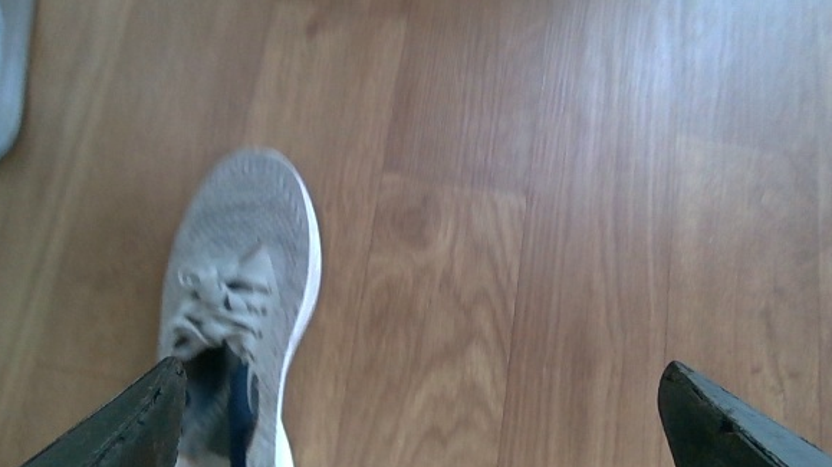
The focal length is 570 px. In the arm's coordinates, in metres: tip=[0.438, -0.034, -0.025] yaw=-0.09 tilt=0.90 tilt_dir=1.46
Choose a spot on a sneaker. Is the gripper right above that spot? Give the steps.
Sneaker: pixel (240, 301)
Spot straight below the gripper: (371, 446)
Error right in the picture: about -0.072 m
Error up in the picture: about 0.067 m
Picture right, in the arm's axes = (cos(yaw), sin(yaw)) = (cos(-0.09), sin(-0.09)) = (0.996, -0.090)
Picture up, in the arm's axes = (-sin(yaw), cos(yaw)) = (0.090, 0.996)
Move = error right * picture right + error up * picture up = -0.072 * (0.996, -0.090) + 0.067 * (0.090, 0.996) = (-0.066, 0.073) m
Goal = tip + move = (0.438, -0.034) + (-0.066, 0.073) = (0.372, 0.039) m
Length of the move = sqrt((-0.066)^2 + 0.073^2) = 0.098 m
Lined up (within 0.02 m)? 0.098 >= 0.02, so no
